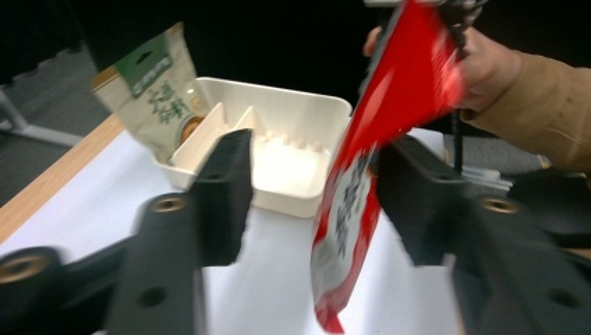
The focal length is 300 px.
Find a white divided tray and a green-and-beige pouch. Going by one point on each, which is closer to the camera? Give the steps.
White divided tray: at (293, 110), depth ≈ 42.2 cm
Green-and-beige pouch: at (149, 98), depth ≈ 35.5 cm
Depths: 35.5 < 42.2
Closer to the camera: green-and-beige pouch
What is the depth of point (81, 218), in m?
0.376
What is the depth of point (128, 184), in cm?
41.5
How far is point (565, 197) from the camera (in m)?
0.365
